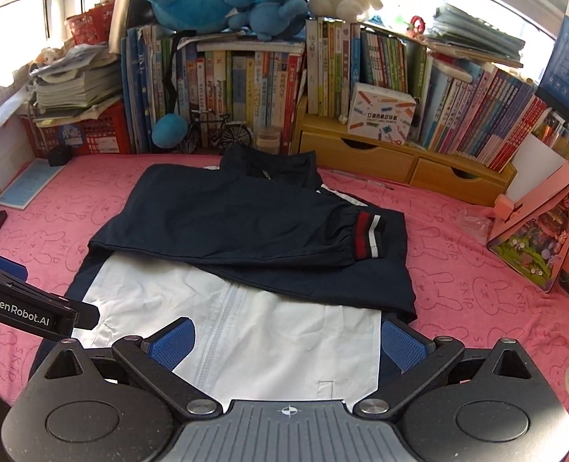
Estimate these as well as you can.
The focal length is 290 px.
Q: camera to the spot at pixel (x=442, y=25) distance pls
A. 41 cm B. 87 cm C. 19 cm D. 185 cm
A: A
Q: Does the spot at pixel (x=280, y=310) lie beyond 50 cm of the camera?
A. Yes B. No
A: B
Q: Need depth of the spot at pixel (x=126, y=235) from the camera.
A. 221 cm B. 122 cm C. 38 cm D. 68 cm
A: C
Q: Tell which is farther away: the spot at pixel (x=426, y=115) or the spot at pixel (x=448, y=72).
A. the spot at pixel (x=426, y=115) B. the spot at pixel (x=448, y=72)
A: A
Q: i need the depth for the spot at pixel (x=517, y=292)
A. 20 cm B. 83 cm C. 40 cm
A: C
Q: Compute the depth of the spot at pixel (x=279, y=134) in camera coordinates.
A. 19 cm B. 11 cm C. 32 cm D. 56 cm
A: D
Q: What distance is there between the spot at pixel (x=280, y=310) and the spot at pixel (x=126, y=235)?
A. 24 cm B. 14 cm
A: A
